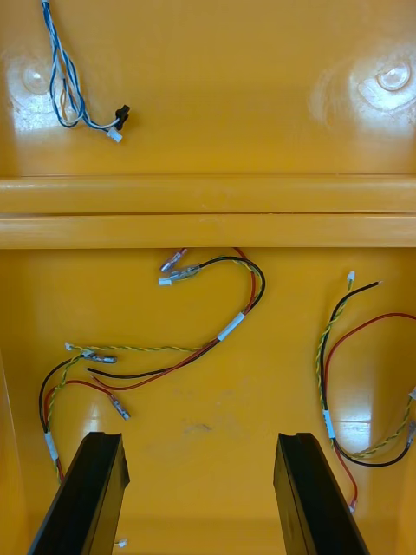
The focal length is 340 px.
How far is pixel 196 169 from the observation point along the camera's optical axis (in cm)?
20.9

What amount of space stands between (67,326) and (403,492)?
11.23 inches

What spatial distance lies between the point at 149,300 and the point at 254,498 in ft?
0.592

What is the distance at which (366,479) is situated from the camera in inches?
10.29

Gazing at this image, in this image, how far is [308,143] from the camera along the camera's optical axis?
0.669 feet

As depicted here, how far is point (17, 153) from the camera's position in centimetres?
20.9

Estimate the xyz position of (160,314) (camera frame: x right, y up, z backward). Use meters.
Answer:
(-0.027, -0.025, -0.231)

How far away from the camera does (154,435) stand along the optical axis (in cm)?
25.5

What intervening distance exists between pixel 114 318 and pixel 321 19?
0.714 ft

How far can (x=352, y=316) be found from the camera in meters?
0.230

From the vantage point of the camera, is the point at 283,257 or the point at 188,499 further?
the point at 188,499

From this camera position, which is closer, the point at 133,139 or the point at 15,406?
the point at 133,139

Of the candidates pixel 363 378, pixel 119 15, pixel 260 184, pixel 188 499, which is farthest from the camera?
pixel 188 499

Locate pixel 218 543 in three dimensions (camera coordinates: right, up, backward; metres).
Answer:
(0.015, -0.219, -0.279)

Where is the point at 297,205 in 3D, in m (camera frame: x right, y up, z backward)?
(0.043, 0.032, -0.152)

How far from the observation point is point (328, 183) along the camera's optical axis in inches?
5.88

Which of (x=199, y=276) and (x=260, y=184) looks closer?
(x=260, y=184)

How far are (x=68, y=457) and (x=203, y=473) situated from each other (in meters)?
0.105

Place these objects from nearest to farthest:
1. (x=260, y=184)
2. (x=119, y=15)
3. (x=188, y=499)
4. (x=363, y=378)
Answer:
(x=260, y=184) < (x=119, y=15) < (x=363, y=378) < (x=188, y=499)

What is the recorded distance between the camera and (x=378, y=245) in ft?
0.506

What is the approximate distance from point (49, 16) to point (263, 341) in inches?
9.20

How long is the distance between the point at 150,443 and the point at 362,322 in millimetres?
178

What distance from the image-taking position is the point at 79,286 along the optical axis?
0.748ft
